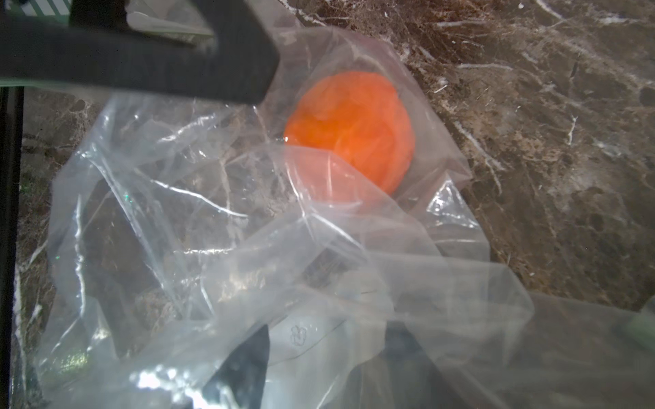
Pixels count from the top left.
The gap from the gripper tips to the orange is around 8.7 cm.
